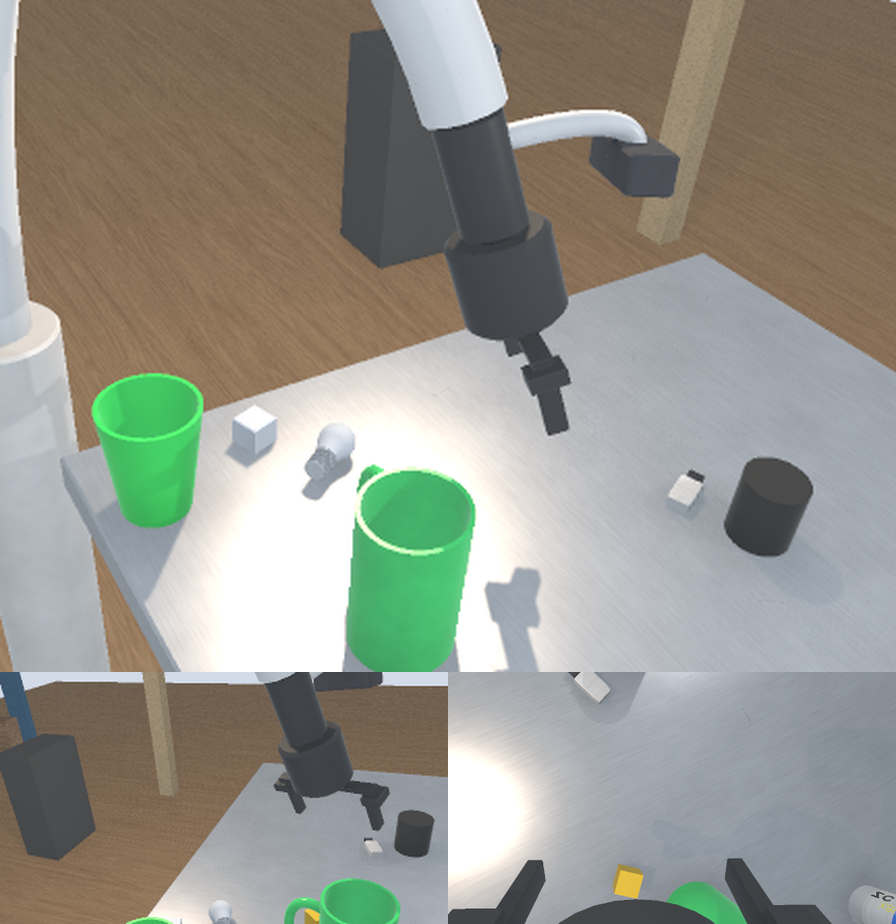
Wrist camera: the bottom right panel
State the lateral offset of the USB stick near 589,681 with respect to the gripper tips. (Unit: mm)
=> 41 mm to the left.
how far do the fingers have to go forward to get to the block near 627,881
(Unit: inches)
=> 3.3 in.
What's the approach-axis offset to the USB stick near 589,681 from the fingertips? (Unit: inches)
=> 5.8 in.
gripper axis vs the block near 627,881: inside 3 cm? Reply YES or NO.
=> NO.
